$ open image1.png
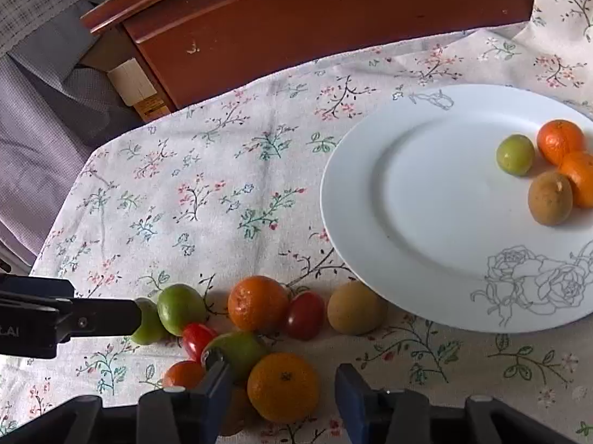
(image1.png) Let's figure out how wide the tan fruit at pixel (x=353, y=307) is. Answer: I'd say 2.8 cm.
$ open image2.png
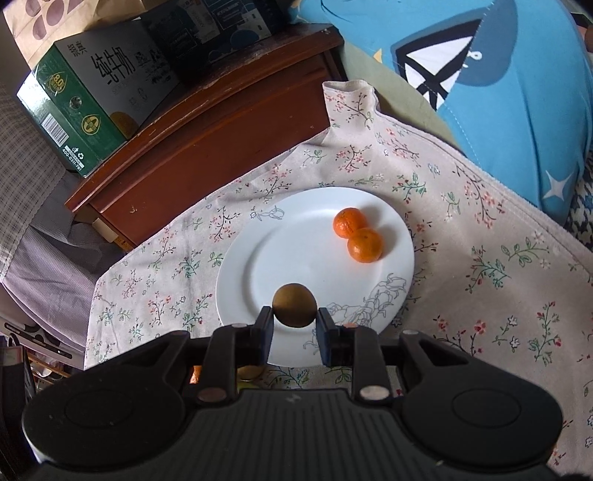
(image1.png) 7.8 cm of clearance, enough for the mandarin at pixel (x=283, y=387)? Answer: yep
